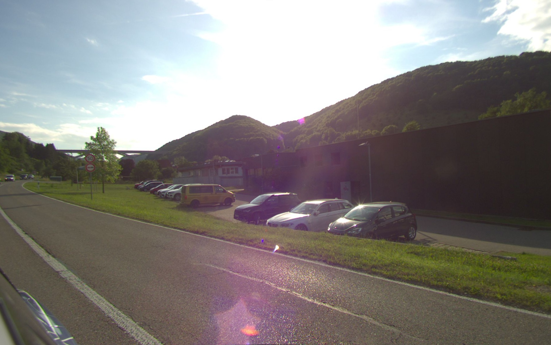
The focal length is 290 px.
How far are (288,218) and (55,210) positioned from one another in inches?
424

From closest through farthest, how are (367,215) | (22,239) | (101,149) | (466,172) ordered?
1. (22,239)
2. (367,215)
3. (466,172)
4. (101,149)

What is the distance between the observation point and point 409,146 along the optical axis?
21338mm

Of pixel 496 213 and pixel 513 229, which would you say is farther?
pixel 496 213

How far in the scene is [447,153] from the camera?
19.1 m

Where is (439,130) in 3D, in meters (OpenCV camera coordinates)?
(11.40, -2.68, 19.38)

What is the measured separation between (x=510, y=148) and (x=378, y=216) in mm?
11429

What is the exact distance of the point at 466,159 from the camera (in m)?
18.1

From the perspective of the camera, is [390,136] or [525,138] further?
[390,136]

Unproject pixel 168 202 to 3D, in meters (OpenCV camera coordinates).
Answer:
(-10.65, 3.09, 29.50)

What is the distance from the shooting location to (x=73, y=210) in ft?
44.1

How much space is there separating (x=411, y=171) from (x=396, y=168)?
1.24m

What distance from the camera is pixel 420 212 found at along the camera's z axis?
60.4 feet

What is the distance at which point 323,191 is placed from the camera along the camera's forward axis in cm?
2971

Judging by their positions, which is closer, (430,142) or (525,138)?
(525,138)

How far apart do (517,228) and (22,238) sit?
61.7 feet

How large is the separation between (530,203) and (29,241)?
21581 millimetres

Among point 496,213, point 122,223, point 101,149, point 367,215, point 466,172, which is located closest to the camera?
point 122,223

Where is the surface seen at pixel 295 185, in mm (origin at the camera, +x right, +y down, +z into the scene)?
(2870, 1615, 33679)

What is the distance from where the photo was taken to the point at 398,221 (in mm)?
10812

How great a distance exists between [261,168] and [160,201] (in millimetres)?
14514

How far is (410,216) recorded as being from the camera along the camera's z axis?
11139mm

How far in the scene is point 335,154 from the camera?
2863 cm
